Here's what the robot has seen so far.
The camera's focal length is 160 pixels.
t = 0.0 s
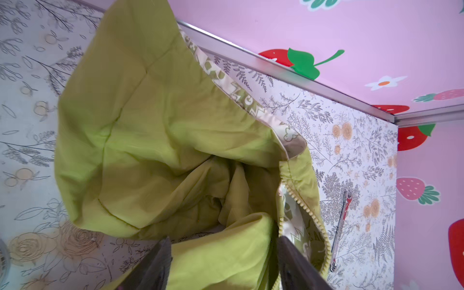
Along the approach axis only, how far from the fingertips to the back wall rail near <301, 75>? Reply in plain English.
12.3 in ahead.
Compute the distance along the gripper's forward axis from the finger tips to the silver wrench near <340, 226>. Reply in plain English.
Something like 7.5 in.
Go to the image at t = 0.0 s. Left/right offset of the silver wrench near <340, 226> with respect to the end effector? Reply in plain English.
My estimate is 10.4 in right.
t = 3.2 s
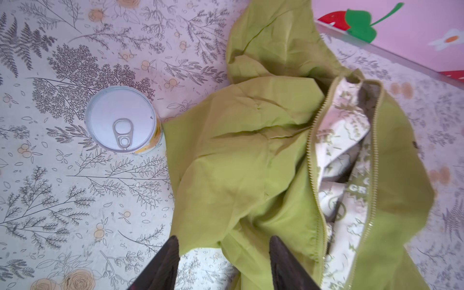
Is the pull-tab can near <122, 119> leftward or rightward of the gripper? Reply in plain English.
Left, judging by the image.
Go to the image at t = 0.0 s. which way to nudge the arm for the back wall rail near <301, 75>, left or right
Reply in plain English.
Hmm, right.
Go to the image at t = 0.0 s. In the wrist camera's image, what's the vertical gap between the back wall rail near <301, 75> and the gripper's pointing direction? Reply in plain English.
Moving 2.8 in up aligns it.
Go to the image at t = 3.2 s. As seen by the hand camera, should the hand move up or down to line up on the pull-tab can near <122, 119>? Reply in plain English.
Up in the wrist-cam view.
